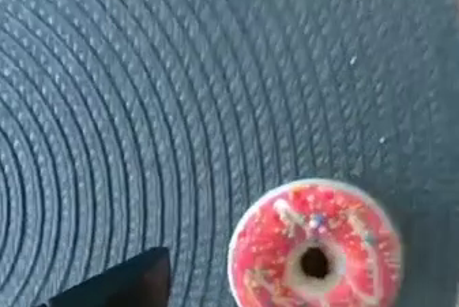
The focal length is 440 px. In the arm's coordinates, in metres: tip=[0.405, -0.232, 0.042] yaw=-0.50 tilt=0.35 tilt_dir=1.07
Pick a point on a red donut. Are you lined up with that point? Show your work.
Red donut: pixel (313, 264)
Where the gripper would land: (321, 268)
Error right in the image ~ -0.003 m
Error up in the image ~ 0.001 m
Image right, in the arm's axes = (cos(yaw), sin(yaw)) = (cos(-0.50), sin(-0.50)) = (0.878, -0.479)
Image up, in the arm's axes = (-sin(yaw), cos(yaw)) = (0.479, 0.878)
Move = error right * image right + error up * image up = -0.003 * (0.878, -0.479) + 0.001 * (0.479, 0.878) = (-0.002, 0.002) m
Goal = tip + move = (0.405, -0.232) + (-0.002, 0.002) = (0.403, -0.230) m
Length of the move = sqrt((-0.002)**2 + 0.002**2) = 0.003 m
Lined up (within 0.02 m)? 0.003 < 0.02, so yes
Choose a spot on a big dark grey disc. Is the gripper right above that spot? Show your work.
Big dark grey disc: pixel (49, 124)
Where the gripper would land: (321, 268)
Error right in the image ~ -0.084 m
Error up in the image ~ 0.042 m
Image right, in the arm's axes = (cos(yaw), sin(yaw)) = (cos(-0.50), sin(-0.50)) = (0.878, -0.479)
Image up, in the arm's axes = (-sin(yaw), cos(yaw)) = (0.479, 0.878)
Move = error right * image right + error up * image up = -0.084 * (0.878, -0.479) + 0.042 * (0.479, 0.878) = (-0.054, 0.077) m
Goal = tip + move = (0.405, -0.232) + (-0.054, 0.077) = (0.351, -0.155) m
Length of the move = sqrt((-0.054)**2 + 0.077**2) = 0.094 m
Lined up (within 0.02 m)? 0.094 >= 0.02, so no
